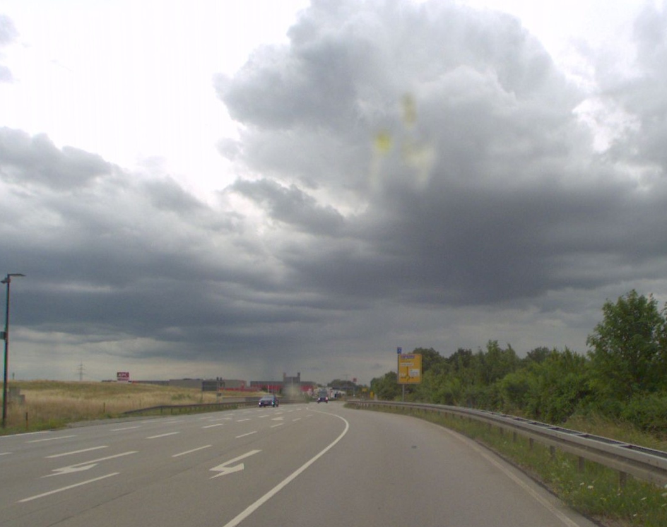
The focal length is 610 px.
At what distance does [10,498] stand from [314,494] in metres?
4.62

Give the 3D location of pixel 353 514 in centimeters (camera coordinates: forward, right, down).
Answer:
(709, 25, 302)

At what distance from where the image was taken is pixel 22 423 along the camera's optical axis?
32.1 m

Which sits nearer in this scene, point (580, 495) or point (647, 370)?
point (580, 495)

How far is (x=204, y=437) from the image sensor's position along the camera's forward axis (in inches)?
824

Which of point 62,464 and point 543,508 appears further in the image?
point 62,464

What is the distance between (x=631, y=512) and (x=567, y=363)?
74.6 ft

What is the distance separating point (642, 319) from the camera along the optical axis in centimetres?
2042

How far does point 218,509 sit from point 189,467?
5.14m

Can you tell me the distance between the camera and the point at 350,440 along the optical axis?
1829 cm

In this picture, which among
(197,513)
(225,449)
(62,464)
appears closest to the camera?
(197,513)

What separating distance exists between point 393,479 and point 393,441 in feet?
25.1

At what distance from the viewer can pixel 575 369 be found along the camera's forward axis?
87.4ft

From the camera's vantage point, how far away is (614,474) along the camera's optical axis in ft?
27.3

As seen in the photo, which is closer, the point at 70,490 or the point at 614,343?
the point at 70,490

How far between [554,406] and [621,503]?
61.5ft

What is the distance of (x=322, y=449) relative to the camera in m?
15.6

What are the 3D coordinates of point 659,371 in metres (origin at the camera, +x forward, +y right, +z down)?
(18.52, 10.54, 3.38)

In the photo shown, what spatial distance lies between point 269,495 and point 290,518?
1.77m

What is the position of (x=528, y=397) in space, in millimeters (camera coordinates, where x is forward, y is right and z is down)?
(31559, 10608, 7082)

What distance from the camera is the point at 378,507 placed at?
24.8 ft

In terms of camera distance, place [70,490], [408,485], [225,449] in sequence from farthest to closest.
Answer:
[225,449]
[70,490]
[408,485]

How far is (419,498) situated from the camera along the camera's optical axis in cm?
801
